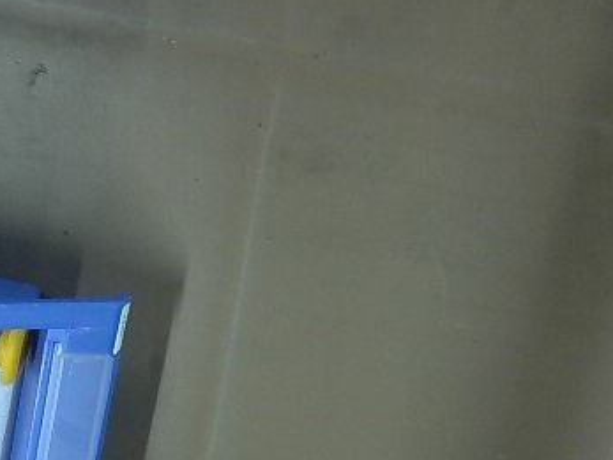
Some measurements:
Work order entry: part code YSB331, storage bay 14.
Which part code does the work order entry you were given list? The work order entry lists part code YSB331.
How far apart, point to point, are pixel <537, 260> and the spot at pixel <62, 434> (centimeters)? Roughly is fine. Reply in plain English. Around 26 centimeters, point to point.
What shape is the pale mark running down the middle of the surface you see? It is a long, thin, nearly straight line that slants slightly.
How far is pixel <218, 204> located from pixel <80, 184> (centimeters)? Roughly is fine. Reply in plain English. That's roughly 7 centimeters.
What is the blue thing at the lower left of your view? It looks like part of a blue plastic frame or container with a paler panel, but it's cut off by the edge, so I can't tell exactly what it is.
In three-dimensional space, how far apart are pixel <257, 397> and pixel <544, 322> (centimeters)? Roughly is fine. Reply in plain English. Straight line: 16 centimeters.
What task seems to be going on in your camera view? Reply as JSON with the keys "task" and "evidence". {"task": "unclear", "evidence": "Only a mostly bare, marked surface and part of an object at the lower left are in view, with no action visible."}
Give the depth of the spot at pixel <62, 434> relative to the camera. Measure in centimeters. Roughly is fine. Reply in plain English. Maybe 38 centimeters.
